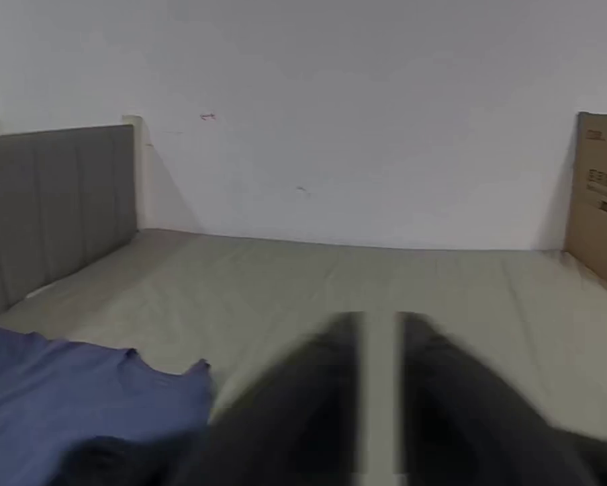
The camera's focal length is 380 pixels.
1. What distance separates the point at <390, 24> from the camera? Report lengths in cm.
Approximately 100 cm
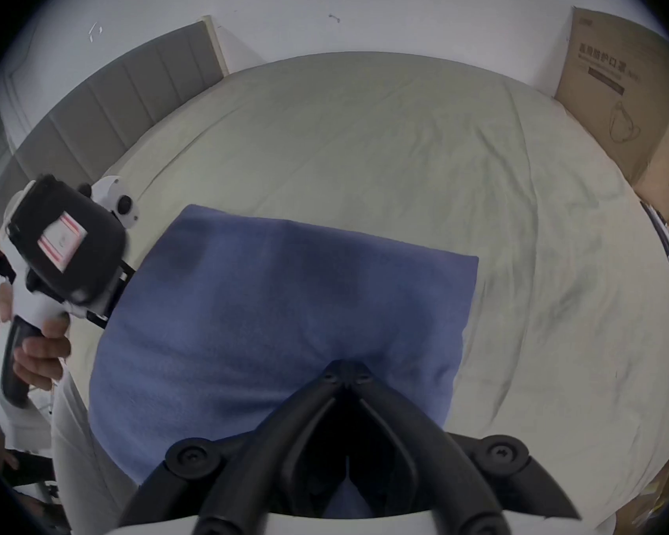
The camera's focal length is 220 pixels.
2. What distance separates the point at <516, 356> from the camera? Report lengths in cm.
Approximately 10 cm
